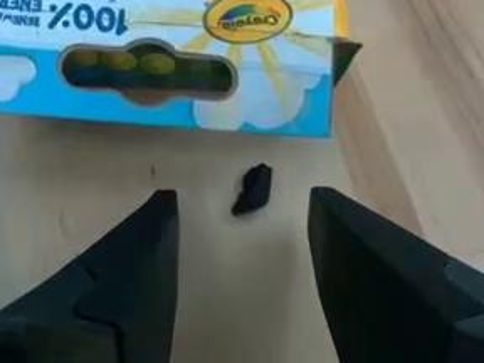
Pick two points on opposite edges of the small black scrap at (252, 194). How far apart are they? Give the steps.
True size ≈ 1.2 cm
Edge pixels: (246, 214), (264, 163)
Apparent size = √((264 − 246)² + (214 − 163)²) = 54 px
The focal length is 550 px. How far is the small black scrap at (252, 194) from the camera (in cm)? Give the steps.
Depth = focal length × true size / apparent size = 550 × 1.2 / 54 = 12.2 cm
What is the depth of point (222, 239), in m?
0.115
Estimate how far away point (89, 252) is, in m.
0.077
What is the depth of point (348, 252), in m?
0.085
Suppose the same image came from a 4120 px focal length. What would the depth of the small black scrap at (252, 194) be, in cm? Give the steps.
Depth = focal length × true size / apparent size = 4120 × 1.2 / 54 = 91.6 cm
